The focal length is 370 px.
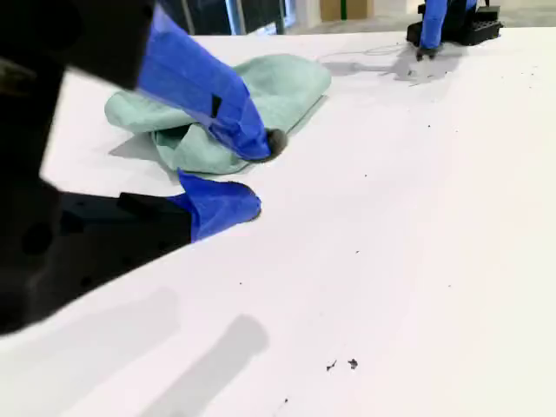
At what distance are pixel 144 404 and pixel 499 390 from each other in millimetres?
112

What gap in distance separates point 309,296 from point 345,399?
4.5 cm

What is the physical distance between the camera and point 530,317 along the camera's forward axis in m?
0.14

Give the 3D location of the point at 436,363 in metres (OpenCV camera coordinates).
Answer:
(0.046, 0.060, 0.127)

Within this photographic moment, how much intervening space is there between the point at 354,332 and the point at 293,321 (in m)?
0.02

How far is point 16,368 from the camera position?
5.45 inches

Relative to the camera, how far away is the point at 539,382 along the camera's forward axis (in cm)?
12.0

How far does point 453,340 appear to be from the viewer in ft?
0.44

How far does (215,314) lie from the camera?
152mm

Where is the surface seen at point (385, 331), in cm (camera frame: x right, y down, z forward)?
(3.2, 5.3, 13.9)

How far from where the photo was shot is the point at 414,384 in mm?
122

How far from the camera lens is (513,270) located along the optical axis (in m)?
0.16

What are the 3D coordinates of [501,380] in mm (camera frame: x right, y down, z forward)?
(65, 62, 121)

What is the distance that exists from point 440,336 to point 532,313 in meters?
0.04

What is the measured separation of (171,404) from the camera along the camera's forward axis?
0.403ft

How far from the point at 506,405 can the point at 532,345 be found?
2.7 cm

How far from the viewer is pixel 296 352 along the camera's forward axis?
135 millimetres

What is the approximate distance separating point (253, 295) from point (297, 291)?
19 millimetres
